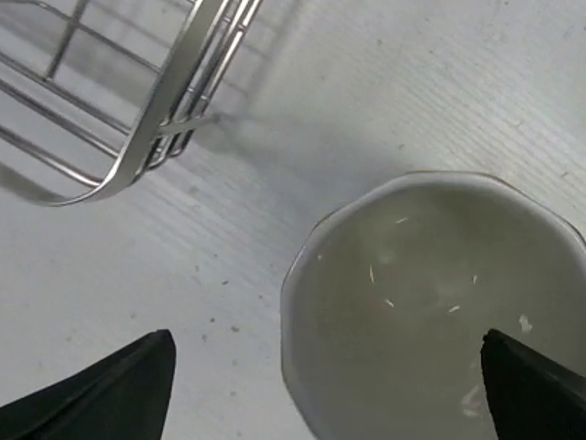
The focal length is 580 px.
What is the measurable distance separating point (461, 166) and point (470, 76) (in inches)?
1.46

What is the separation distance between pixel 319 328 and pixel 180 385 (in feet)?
0.48

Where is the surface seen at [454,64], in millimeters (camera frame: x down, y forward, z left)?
(-64, 237, -67)

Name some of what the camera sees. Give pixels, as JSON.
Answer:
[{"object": "pale grey mug", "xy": [435, 290]}]

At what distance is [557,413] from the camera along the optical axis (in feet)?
0.30

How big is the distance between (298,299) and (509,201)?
5.8 cm

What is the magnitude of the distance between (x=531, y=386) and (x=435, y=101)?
15.8 centimetres

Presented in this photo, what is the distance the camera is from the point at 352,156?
24.9 centimetres

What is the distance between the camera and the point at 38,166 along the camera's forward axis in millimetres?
277

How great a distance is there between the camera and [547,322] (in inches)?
5.73

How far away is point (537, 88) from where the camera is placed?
232mm

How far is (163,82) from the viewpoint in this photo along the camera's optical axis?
0.486 feet

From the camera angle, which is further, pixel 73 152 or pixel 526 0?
pixel 73 152

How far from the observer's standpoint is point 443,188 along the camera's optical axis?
14.4 centimetres

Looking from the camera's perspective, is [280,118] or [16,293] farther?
[16,293]

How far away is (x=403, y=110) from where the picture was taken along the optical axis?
243mm

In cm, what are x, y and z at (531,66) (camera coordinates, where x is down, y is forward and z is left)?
(-6.3, 23.2, -9.7)

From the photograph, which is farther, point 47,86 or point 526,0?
point 47,86
